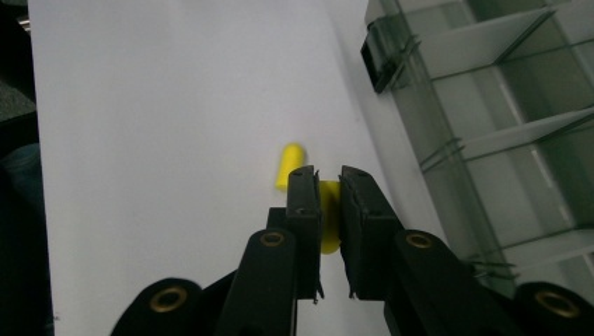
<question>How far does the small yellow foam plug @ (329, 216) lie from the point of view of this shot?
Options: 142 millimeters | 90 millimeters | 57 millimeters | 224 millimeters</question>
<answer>90 millimeters</answer>
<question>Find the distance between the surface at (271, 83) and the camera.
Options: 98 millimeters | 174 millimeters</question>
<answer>174 millimeters</answer>
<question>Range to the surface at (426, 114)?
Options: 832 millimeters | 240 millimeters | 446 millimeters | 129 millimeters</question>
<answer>129 millimeters</answer>
